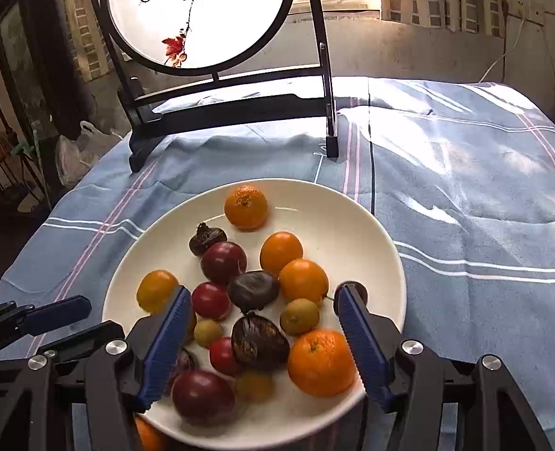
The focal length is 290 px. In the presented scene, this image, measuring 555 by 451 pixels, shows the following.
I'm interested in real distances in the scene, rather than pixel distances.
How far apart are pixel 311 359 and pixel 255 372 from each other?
0.04 m

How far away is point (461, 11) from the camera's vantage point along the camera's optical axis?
568mm

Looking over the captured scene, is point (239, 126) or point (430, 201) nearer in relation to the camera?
point (430, 201)

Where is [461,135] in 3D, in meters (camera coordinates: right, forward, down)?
(0.292, 0.375, -0.139)

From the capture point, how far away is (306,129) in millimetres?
455

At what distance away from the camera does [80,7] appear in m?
0.70

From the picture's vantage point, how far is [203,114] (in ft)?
1.48

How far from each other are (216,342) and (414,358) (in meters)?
0.15

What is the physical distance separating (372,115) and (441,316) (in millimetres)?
359

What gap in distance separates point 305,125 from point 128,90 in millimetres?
323

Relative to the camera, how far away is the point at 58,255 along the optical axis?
0.33 meters

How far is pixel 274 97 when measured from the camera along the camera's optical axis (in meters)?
0.42

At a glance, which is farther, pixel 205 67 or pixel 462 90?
pixel 462 90

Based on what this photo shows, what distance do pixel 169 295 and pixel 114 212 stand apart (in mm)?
230

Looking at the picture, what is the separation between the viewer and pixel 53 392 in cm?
5.4

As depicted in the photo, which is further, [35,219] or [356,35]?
[35,219]

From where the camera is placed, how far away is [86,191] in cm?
42.8

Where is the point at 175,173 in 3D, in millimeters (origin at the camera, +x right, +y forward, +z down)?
(-150, 406, -77)

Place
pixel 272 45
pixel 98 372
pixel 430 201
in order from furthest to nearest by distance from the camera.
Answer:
pixel 272 45 > pixel 430 201 > pixel 98 372

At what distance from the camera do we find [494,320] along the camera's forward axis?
0.18 metres

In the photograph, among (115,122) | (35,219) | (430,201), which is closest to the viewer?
(430,201)

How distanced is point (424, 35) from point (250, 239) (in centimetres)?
101.6

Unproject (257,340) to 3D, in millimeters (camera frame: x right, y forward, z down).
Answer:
(-12, 173, 73)
